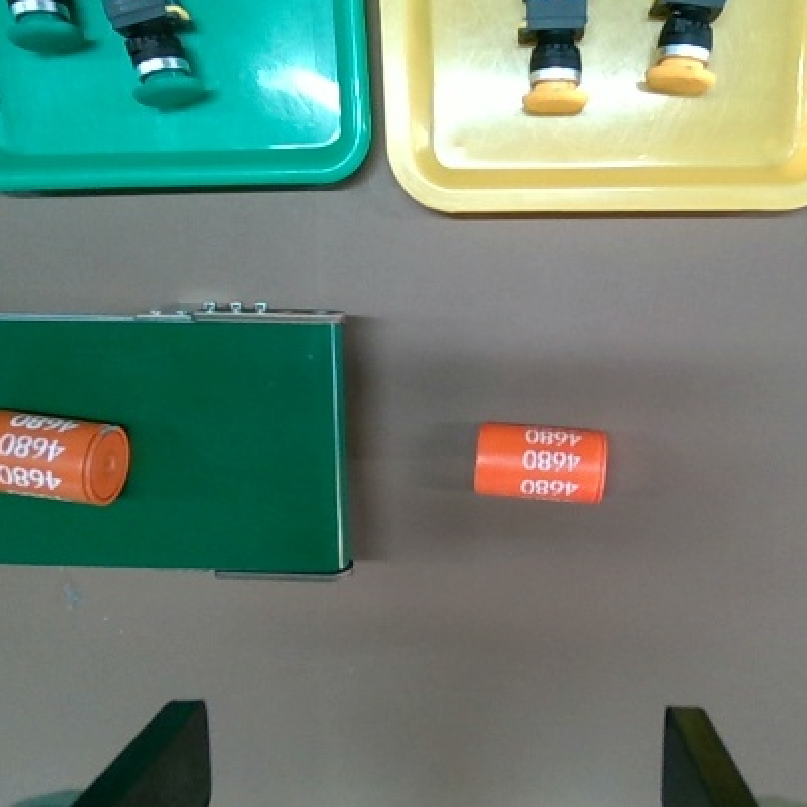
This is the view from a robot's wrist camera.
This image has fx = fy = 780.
- Is the target, the yellow tray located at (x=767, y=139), left or right of where the fingers are?
- right
- For this image, determine the depth of the yellow tray.
- 0.460 meters
- In the end effector frame, what up/down move lines me up with the yellow tray?
- up 0.205 meters
